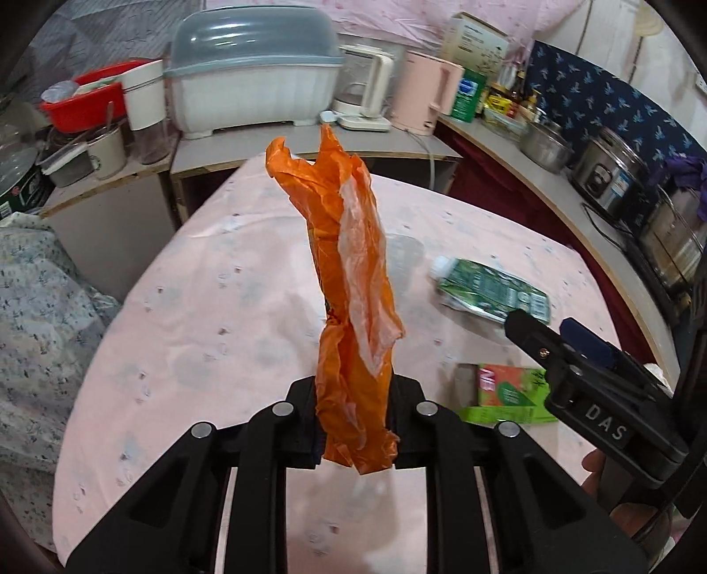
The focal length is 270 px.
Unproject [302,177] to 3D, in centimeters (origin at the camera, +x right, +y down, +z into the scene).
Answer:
(-1.7, -3.5, 8.1)

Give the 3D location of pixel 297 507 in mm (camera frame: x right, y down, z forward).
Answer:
(-40, 155, 141)

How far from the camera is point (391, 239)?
1.062ft

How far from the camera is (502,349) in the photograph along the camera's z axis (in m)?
0.25

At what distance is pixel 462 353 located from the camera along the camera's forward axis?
0.24m

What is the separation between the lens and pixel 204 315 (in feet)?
0.73

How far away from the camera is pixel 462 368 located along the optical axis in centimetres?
21.9

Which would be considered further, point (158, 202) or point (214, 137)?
point (214, 137)

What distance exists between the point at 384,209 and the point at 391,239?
2.38 inches

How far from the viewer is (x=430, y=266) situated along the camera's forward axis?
1.006 feet

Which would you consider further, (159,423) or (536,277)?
(536,277)

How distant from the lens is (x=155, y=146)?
15.16 inches

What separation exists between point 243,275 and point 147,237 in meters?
0.43

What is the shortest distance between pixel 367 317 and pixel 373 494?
16.5cm

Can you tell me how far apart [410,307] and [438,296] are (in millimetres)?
38

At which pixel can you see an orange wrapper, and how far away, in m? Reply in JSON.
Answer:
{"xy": [351, 309], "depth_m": 0.071}

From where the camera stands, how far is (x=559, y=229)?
48.9 cm

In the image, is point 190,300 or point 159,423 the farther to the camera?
point 190,300
